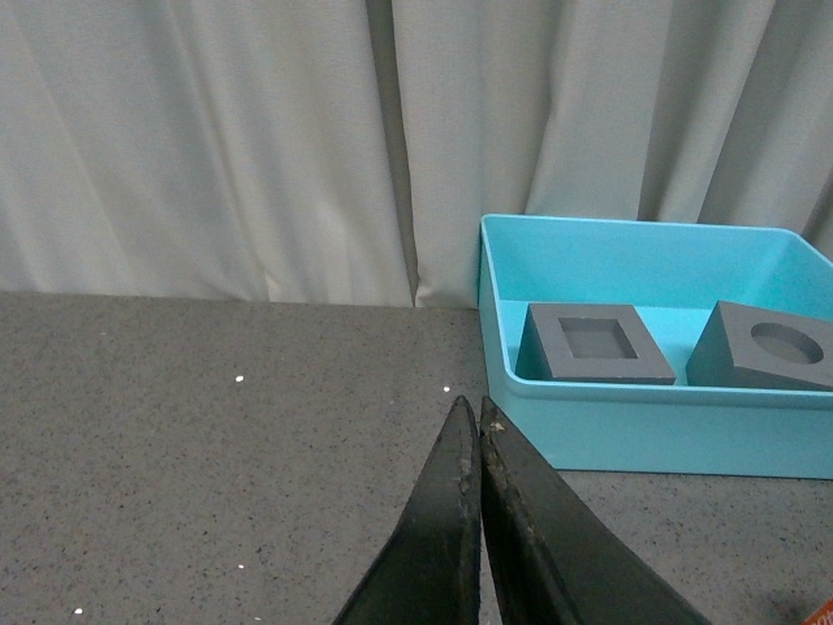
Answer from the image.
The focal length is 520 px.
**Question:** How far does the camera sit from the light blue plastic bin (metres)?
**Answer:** 0.530 metres.

